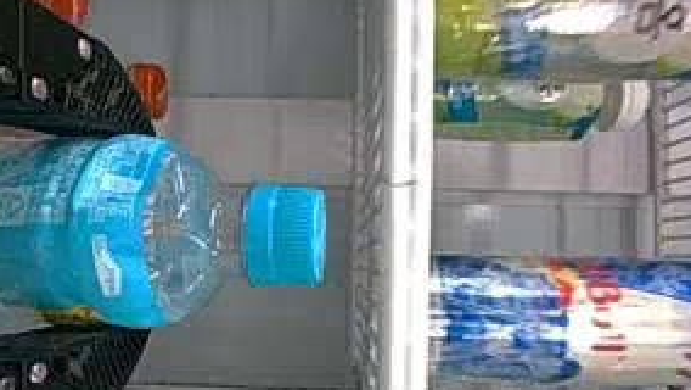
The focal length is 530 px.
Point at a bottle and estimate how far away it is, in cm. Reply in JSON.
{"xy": [88, 230], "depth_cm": 14.5}
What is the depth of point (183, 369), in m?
0.500
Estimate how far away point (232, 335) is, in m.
0.505
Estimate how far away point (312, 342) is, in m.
0.501
